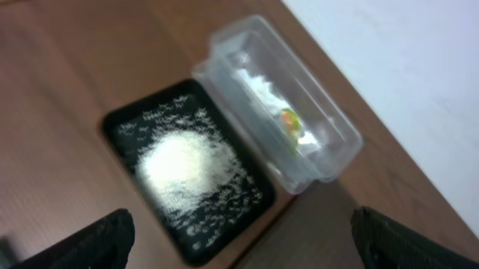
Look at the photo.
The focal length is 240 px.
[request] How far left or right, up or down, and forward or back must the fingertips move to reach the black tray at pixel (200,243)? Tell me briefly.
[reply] The black tray at pixel (200,243) is 65mm to the left, 252mm down and 199mm forward.
